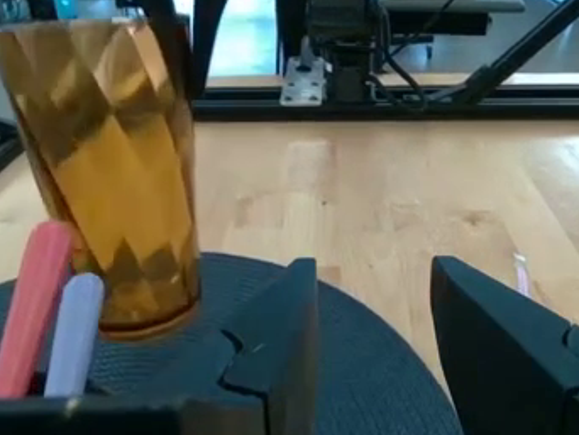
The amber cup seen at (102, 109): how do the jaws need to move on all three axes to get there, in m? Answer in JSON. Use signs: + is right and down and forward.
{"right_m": -0.10, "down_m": 0.00, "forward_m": 0.13}
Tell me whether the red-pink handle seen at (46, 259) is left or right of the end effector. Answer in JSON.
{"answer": "left"}
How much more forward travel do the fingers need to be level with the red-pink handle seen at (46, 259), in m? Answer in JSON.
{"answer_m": 0.12}
